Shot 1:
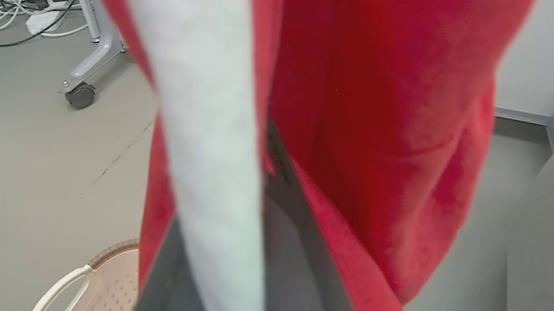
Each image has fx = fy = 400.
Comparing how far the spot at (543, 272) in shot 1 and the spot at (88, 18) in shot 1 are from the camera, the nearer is the spot at (543, 272) in shot 1.
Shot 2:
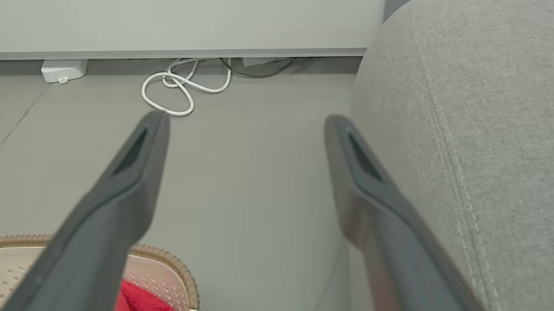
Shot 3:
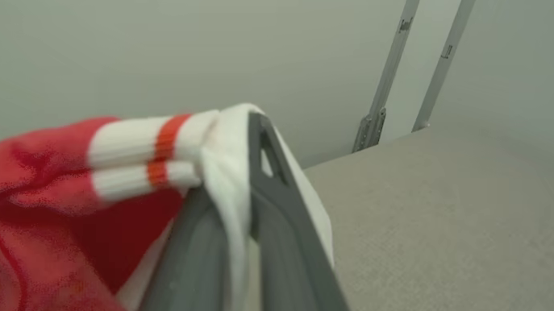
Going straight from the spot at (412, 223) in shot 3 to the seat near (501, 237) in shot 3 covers 0.107 m.
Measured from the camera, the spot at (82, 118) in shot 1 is 0.842 m away.
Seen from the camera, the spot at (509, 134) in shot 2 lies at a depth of 0.240 m.
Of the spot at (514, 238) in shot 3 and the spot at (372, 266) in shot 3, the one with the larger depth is the spot at (514, 238) in shot 3.
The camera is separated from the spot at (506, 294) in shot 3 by 0.412 m.
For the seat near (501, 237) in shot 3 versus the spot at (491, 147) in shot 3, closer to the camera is the seat near (501, 237) in shot 3.
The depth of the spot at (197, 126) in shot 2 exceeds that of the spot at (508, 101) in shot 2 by 0.487 m.
